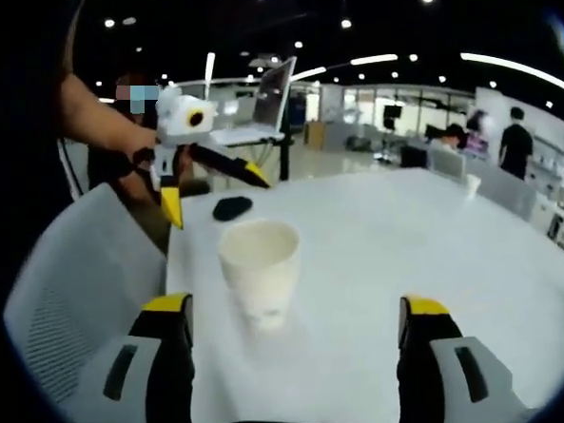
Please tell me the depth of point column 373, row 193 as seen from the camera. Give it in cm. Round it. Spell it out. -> fifty-six centimetres
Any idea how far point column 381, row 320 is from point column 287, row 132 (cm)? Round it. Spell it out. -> sixty-seven centimetres
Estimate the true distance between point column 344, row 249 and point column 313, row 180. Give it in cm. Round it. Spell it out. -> thirty-seven centimetres
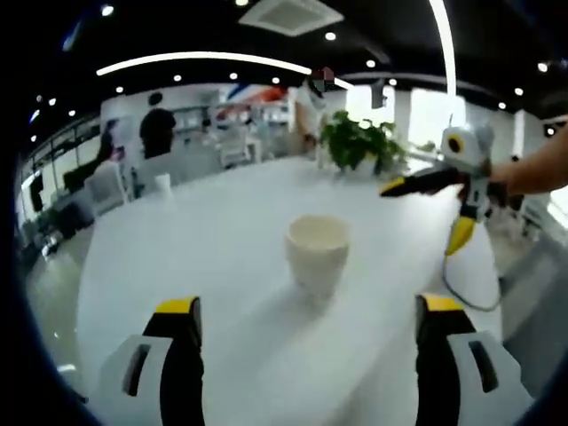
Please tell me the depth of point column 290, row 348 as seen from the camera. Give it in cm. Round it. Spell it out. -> eighteen centimetres
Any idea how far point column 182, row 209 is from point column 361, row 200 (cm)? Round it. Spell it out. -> fifty-eight centimetres
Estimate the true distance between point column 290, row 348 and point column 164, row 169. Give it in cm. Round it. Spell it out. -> ninety-four centimetres
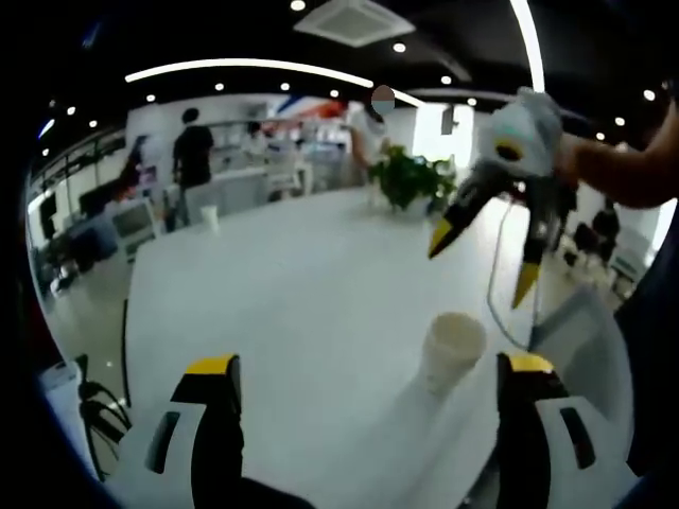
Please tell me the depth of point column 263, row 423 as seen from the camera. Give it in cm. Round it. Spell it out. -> twenty-one centimetres
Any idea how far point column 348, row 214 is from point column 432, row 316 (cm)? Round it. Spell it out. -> sixty-five centimetres
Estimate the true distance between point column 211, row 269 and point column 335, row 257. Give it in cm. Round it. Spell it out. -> thirty-five centimetres
